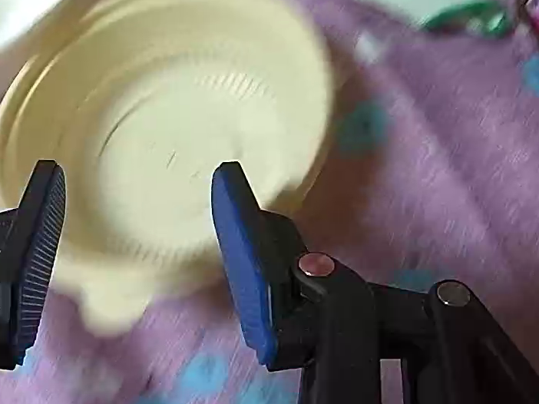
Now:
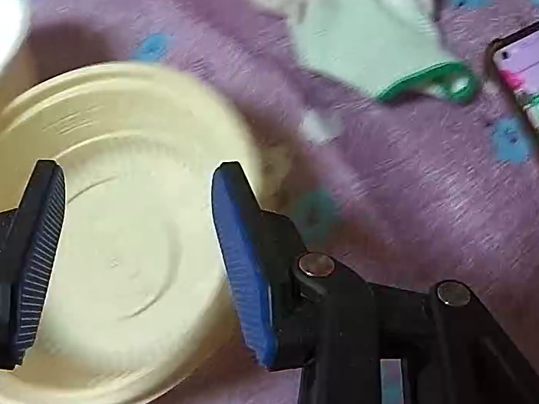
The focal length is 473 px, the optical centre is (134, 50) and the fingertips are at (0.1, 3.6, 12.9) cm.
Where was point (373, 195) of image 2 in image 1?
[416, 110]
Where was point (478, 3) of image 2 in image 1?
out of view
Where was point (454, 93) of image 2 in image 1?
[490, 29]
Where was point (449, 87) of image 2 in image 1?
[486, 23]
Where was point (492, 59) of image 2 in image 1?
[524, 5]
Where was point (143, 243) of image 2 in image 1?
[205, 145]
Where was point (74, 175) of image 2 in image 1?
[141, 84]
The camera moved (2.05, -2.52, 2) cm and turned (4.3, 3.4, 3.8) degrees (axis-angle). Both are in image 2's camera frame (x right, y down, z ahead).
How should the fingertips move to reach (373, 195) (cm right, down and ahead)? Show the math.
In image 1: (416, 110)
Lens distortion: too large to triangulate
Estimated depth ≈ 16.2 cm
Right of the camera ≈ 9.4 cm
Down from the camera ≈ 5.7 cm
Offset = (right, down, depth) − fingertips = (9.4, 5.7, 16.2) − (0.1, 3.6, 12.9) = (9.3, 2.1, 3.3) cm
If I closed now, would that point be between the fingertips? no
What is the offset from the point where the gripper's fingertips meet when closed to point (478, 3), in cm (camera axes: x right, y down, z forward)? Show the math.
In image 1: out of view, so can't triangulate
Estimated depth ≈ 18.6 cm
Right of the camera ≈ 16.9 cm
Down from the camera ≈ -2.3 cm
Offset = (right, down, depth) − fingertips = (16.9, -2.3, 18.6) − (0.1, 3.6, 12.9) = (16.8, -5.9, 5.7) cm
If I closed now, would that point be between the fingertips? no
